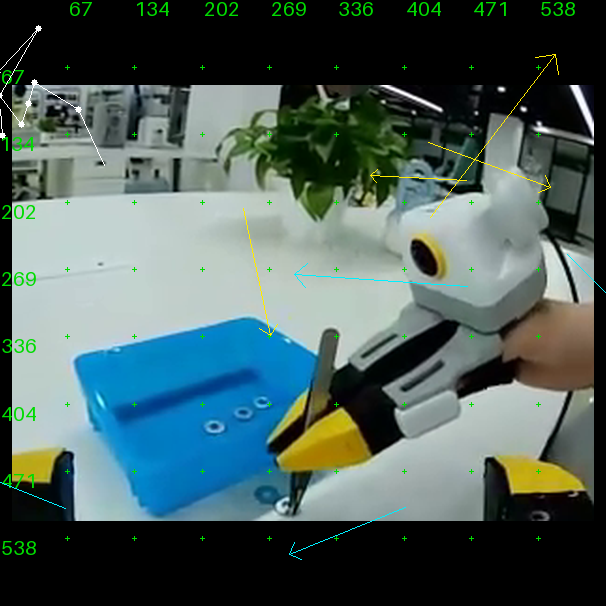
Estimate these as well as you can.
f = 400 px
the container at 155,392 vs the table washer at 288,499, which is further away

The container.

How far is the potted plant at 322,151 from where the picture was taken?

Around 667 mm.

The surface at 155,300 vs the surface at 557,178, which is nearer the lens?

The surface at 155,300.

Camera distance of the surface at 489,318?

Around 186 mm.

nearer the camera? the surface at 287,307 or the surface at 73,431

The surface at 73,431.

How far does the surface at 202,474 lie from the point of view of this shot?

Around 213 mm.

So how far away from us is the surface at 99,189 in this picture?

Around 2361 mm.

